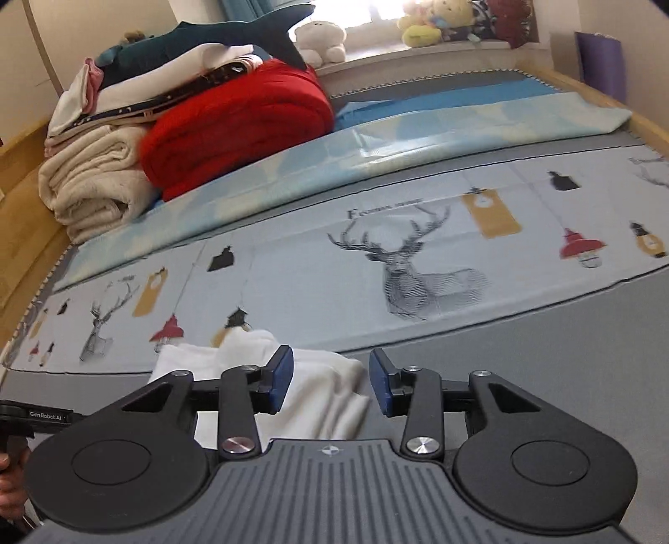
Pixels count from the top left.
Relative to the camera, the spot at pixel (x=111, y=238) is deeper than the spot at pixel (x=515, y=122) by 29 cm.
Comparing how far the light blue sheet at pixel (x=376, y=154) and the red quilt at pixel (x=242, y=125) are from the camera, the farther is the red quilt.
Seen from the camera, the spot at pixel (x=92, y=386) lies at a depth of 42 cm.
